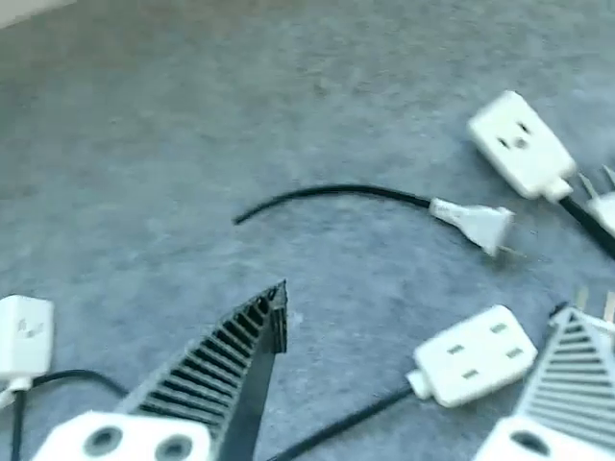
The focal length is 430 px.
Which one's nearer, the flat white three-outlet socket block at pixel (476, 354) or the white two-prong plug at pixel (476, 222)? The flat white three-outlet socket block, by the look of it.
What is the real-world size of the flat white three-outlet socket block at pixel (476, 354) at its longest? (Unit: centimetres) I'd say 5.6 centimetres.
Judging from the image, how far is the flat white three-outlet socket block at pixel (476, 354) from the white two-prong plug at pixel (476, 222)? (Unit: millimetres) I'd say 72 millimetres.
